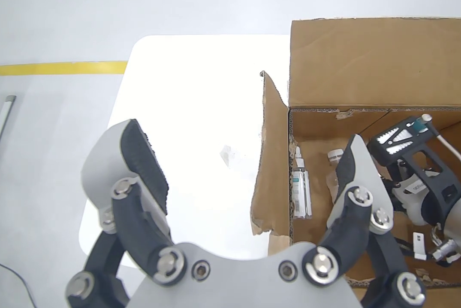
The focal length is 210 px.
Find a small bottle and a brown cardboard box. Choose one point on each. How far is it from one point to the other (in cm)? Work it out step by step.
Small bottle: at (300, 195), depth ≈ 38.9 cm
Brown cardboard box: at (360, 76), depth ≈ 28.5 cm
Difference in the image plane ≈ 21.0 cm
Depth difference = 38.9 - 28.5 = 10.4 cm
Straight-line distance = √(difference in the image plane² + depth difference²) = √(21.0² + 10.4²) = 23.4 cm
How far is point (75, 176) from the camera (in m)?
1.142
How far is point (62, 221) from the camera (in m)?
1.070
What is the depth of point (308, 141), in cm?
45.6
